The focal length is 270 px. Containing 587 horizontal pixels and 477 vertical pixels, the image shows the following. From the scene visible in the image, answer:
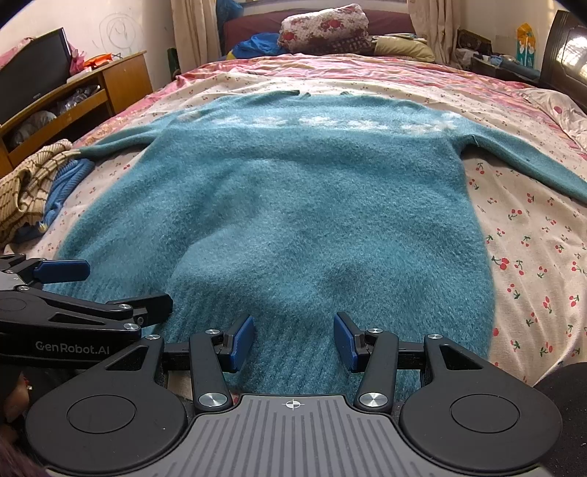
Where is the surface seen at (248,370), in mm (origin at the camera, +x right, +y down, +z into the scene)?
(-28, 70, 153)

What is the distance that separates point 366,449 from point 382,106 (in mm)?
497

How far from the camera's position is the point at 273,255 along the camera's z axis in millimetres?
207

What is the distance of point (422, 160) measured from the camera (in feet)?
0.908

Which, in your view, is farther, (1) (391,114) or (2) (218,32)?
(2) (218,32)

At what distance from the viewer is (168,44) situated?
184.3cm

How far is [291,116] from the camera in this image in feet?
1.292

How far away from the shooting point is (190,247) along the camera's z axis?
0.743ft

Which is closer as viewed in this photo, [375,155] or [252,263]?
[252,263]

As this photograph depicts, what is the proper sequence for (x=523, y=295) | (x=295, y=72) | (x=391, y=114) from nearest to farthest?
(x=523, y=295)
(x=391, y=114)
(x=295, y=72)

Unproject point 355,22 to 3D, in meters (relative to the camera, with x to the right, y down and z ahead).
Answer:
(0.396, -1.489, 1.259)

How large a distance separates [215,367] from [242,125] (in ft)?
1.230

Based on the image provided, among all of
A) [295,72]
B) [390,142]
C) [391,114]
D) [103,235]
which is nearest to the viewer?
[103,235]

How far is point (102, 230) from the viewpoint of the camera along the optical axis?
9.95 inches

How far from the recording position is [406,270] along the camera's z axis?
18.3cm

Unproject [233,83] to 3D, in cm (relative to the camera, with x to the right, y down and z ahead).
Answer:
(-16.6, -46.3, 63.0)

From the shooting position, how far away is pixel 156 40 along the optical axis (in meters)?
1.683

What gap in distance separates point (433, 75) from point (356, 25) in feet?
3.350

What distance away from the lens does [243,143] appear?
1.080ft

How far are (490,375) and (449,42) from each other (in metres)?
2.435

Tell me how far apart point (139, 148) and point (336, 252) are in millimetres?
414

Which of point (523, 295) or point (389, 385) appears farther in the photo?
point (523, 295)

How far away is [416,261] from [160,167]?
0.312m
